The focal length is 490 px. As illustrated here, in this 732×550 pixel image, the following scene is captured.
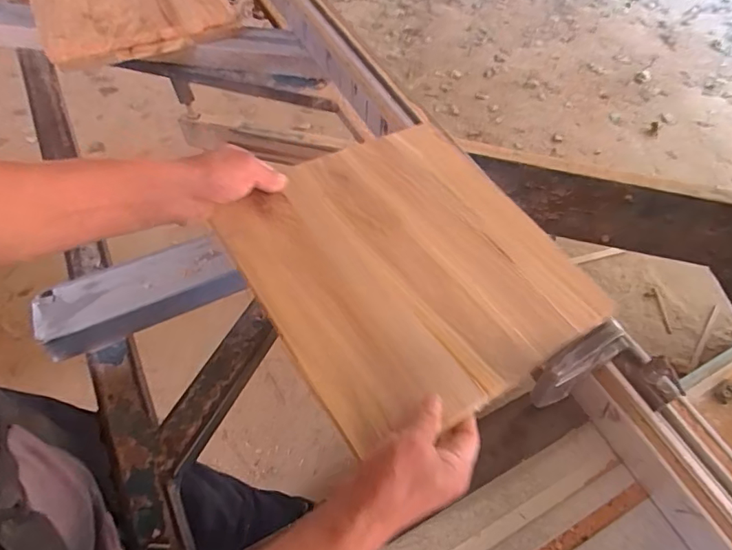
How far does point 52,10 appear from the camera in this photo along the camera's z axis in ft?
3.06

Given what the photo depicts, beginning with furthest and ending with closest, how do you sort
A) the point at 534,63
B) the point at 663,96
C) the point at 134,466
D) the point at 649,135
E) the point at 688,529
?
the point at 534,63 > the point at 663,96 > the point at 649,135 > the point at 134,466 > the point at 688,529

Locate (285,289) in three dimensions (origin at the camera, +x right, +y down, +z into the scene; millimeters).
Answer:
(-78, 15, 486)

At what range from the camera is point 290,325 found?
461mm

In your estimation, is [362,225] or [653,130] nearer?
[362,225]

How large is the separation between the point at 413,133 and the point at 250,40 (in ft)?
1.52

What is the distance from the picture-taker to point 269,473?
51.08 inches

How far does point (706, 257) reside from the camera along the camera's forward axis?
1.20m

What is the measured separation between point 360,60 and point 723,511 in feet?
2.50

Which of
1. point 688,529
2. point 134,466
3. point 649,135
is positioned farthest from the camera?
point 649,135

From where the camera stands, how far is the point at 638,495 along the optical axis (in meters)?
0.46

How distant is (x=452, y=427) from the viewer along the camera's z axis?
414 mm

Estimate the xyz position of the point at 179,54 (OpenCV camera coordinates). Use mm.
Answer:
(-344, -410, 950)

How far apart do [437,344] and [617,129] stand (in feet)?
6.99

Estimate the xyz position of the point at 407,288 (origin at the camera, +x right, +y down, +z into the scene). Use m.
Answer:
(0.043, 0.014, 0.489)

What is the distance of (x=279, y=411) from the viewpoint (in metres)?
1.40

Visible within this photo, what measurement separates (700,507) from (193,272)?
0.59m

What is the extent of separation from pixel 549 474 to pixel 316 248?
0.33m

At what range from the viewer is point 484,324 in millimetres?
468

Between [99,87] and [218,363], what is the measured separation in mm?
2192

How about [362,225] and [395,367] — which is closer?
[395,367]

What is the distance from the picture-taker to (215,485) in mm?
747

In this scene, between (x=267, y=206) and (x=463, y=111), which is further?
(x=463, y=111)
